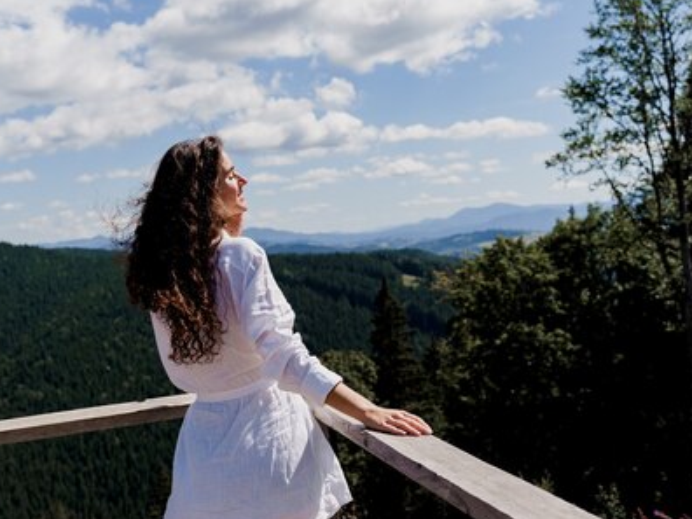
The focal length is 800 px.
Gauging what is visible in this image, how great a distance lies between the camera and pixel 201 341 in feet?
7.31

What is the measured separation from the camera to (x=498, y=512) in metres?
1.61

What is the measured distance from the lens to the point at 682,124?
16685 millimetres

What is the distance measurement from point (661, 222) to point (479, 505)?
17102mm

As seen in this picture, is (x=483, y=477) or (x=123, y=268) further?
(x=123, y=268)

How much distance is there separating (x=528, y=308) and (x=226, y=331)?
2138 centimetres

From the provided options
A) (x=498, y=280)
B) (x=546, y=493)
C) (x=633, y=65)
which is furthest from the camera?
(x=498, y=280)

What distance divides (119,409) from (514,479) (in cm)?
173

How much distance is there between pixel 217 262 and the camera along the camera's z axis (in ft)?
7.38

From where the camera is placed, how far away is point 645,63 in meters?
16.5

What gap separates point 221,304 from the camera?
2.23 meters

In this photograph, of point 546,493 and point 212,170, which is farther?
point 212,170

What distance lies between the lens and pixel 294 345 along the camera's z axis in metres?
2.16

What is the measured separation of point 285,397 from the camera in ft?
7.77

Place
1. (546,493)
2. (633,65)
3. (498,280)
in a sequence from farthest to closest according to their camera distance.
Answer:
1. (498,280)
2. (633,65)
3. (546,493)

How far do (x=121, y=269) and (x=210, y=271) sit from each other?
17.3 inches

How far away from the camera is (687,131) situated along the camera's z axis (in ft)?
55.0

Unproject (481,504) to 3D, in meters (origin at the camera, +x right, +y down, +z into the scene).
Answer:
(0.28, 0.50, 1.69)

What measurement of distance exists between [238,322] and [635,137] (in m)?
16.2

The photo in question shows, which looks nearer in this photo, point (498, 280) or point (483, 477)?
point (483, 477)

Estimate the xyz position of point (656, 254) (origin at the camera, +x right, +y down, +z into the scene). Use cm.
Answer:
(692, -13, 1846)

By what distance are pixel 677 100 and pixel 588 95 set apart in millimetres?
1699

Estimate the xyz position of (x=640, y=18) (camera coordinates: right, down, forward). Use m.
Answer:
(5.88, -4.84, 16.26)
